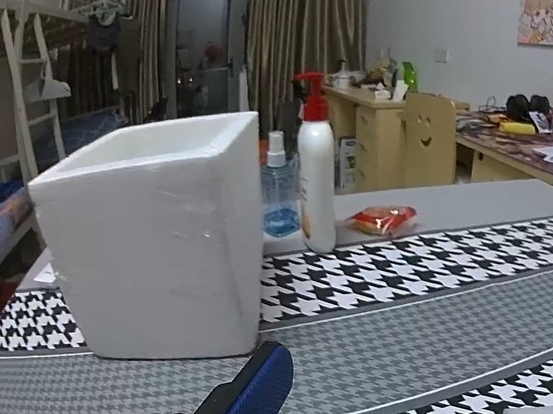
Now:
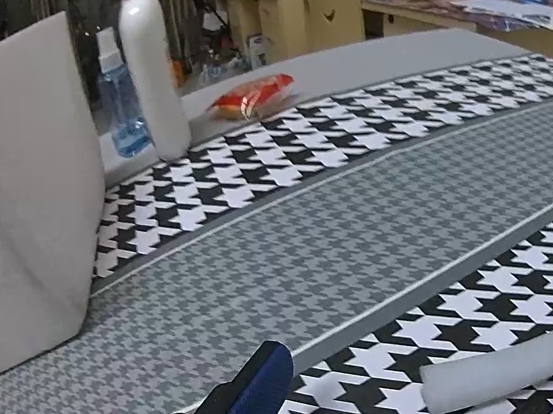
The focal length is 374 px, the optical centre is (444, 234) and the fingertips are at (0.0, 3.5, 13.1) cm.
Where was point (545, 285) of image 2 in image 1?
out of view
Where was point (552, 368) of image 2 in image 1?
out of view
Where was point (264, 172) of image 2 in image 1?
[400, 281]
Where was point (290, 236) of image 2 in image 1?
[423, 327]
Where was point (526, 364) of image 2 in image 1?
out of view
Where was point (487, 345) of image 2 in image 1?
[542, 404]
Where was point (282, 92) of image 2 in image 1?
[409, 222]
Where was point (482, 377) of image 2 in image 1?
out of view
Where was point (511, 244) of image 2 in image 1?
out of view
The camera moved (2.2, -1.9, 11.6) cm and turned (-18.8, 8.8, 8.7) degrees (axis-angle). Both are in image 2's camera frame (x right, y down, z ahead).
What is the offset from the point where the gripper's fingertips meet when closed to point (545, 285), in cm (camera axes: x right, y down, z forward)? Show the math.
In image 1: out of view, so can't triangulate
Depth ≈ 17.0 cm
Right of the camera = (x - centre x) · depth / focal length = (545 - 444) · 17.0 / 374 = 4.6 cm
Down from the camera = (y - centre y) · depth / focal length = (285 - 234) · 17.0 / 374 = 2.3 cm
From the fingertips = (right, down, depth) - fingertips = (4.6, 2.3, 17.0) - (0.0, 3.5, 13.1) = (4.6, -1.2, 3.9) cm
Between the fingers? no
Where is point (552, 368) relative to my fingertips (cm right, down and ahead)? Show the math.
In image 1: out of view, so can't triangulate
Depth ≈ 13.2 cm
Right of the camera ≈ 4.1 cm
Down from the camera ≈ 5.1 cm
From the fingertips = (right, down, depth) - fingertips = (4.1, 5.1, 13.2) - (0.0, 3.5, 13.1) = (4.1, 1.6, 0.1) cm
Between the fingers? maybe
